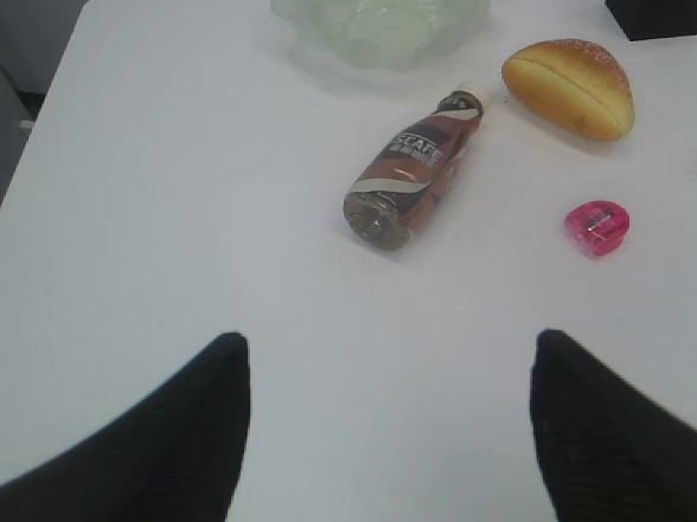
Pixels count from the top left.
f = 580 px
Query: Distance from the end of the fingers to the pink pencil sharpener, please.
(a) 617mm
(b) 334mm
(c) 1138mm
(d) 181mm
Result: (b) 334mm
